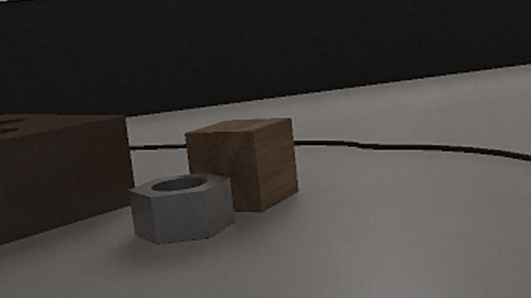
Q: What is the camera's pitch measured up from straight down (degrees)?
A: 80
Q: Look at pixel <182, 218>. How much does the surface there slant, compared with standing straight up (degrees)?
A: 0
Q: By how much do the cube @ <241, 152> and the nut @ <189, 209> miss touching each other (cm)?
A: 0.7
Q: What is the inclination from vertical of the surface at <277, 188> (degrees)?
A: 0
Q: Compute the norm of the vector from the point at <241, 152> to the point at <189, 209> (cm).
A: 4.5
